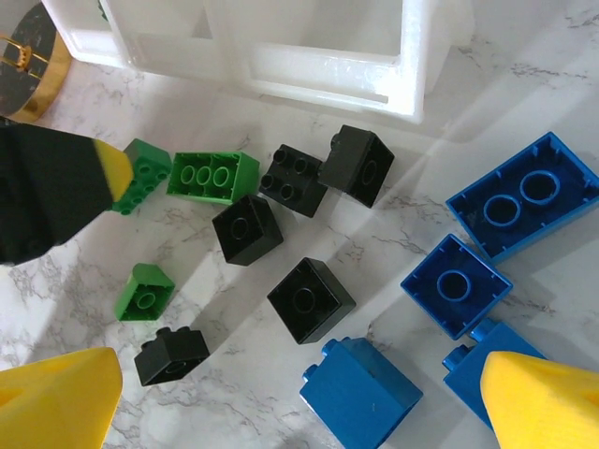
Listing them right to left as the camera sees them, which should I name first, the green lego @ (148, 290) or the blue lego @ (357, 392)?
the blue lego
If a robot told to pick up whichever of the blue lego @ (357, 392) or the green lego @ (148, 290) is on the left grabbed the wrong one, which did it grab?
the blue lego
Moving straight from the camera at a steady speed, which of the green lego @ (148, 290) or the blue lego @ (357, 392) would be reached sooner?
the blue lego
Consider two claims. First: the green lego @ (148, 290) is farther from the lens than the blue lego @ (357, 392). Second: the blue lego @ (357, 392) is farther from the lens than the green lego @ (148, 290). Which one is wrong, the second claim or the first claim?
the second claim
